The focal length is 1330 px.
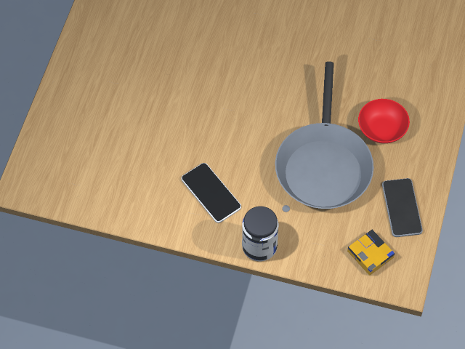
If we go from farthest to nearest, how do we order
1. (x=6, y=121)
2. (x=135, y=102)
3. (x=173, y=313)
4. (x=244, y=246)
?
(x=6, y=121) → (x=173, y=313) → (x=135, y=102) → (x=244, y=246)

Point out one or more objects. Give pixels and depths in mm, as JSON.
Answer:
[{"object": "box", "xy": [370, 252], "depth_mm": 3137}, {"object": "jar", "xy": [259, 233], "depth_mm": 3041}]

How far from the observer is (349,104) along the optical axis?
337.0 centimetres

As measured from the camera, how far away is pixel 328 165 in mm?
3279

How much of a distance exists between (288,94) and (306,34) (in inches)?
7.60

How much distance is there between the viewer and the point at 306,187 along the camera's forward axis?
10.659ft

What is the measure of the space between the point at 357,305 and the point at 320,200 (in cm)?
97.2

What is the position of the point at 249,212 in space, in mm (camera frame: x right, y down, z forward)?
(39, 88, 3068)

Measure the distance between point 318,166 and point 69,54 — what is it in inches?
28.32

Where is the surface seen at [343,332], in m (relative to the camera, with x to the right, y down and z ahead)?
(0.340, 0.485, 4.080)

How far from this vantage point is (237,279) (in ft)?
13.675

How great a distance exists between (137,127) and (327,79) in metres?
0.490

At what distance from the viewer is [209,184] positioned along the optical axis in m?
3.249

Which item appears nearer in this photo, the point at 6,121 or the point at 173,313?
the point at 173,313

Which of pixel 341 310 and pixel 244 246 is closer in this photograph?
pixel 244 246

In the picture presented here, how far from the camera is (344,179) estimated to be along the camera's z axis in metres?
3.259

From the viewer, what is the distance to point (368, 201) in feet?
10.608

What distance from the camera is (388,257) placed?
313.1cm
